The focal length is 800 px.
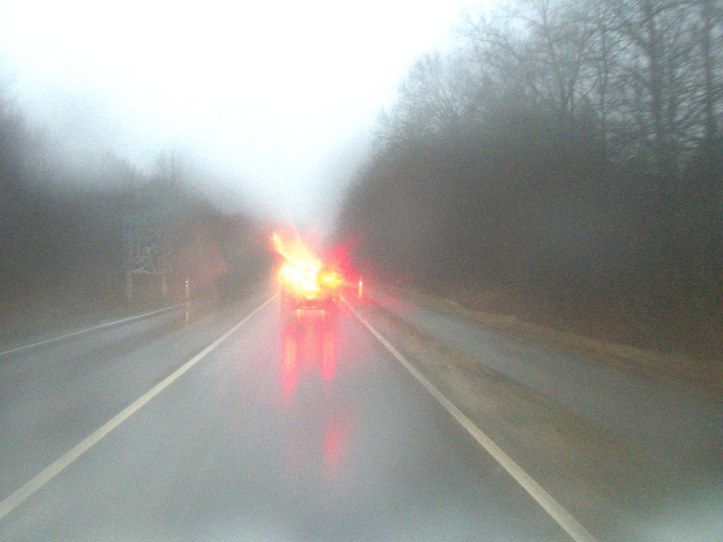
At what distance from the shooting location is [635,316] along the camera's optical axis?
72.9 ft

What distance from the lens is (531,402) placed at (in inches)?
388

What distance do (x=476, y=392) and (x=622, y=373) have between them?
11.1 feet

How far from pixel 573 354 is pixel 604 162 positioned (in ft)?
38.5

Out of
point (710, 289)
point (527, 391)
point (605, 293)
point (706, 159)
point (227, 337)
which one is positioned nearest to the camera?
point (527, 391)

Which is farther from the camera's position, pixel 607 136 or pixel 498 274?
pixel 498 274

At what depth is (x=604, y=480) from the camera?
20.3 ft

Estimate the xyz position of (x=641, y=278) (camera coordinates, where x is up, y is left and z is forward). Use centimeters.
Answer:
(-18, -764, 2230)

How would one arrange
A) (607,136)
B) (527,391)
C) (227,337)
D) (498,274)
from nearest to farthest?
(527,391) → (227,337) → (607,136) → (498,274)

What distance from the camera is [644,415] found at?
28.3 ft

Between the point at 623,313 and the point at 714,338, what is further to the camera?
the point at 623,313

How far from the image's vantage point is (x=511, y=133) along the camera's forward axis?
36.7 metres

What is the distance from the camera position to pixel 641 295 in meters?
22.1

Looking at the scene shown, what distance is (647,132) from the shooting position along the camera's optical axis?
25.1 metres

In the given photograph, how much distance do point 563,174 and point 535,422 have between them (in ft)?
76.8

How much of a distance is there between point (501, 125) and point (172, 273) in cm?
1757

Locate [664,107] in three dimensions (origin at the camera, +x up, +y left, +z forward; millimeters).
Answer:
(3907, -7549, 20354)

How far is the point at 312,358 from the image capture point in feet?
74.5

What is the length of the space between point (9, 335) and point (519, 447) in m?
13.5

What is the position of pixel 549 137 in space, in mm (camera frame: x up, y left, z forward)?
(7437, -10957, 47334)

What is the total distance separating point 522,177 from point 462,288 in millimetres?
16453

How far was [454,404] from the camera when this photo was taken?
8.96 m

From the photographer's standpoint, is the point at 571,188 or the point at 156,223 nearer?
the point at 571,188
